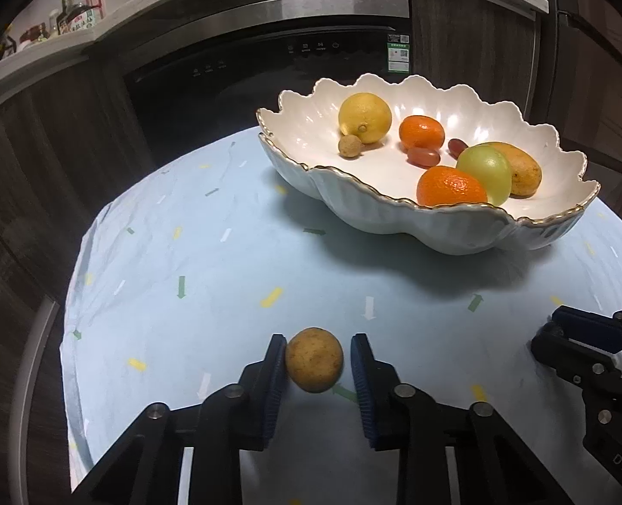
Under 4.3 centimetres from the camera, the small brown round fruit at (314, 366)?
A. No B. Yes
A. No
Which object has the greater depth, the oven at (279, 60) or the round table at (236, 262)?
A. the round table B. the oven
B. the oven
What distance separates the small brown round fruit at (314, 366) from the round table at (236, 262)?
A. 5.3 centimetres B. 9.3 centimetres
B. 9.3 centimetres
How far into the scene is point (253, 212), counting from the camera?
A. 20.3 centimetres B. 40.5 centimetres C. 162.2 centimetres D. 81.1 centimetres
A. 20.3 centimetres
What is the true 3D distance from the white scalloped bowl at (451, 232) to the oven at (279, 60)?
A. 47.5 centimetres B. 95.8 centimetres C. 11.7 centimetres D. 23.5 centimetres
A. 47.5 centimetres
How far into the scene is the white scalloped bowl at (451, 232), counting from the camera?
A. 20.3 centimetres B. 10.2 centimetres C. 7.2 centimetres D. 14.4 centimetres
B. 10.2 centimetres
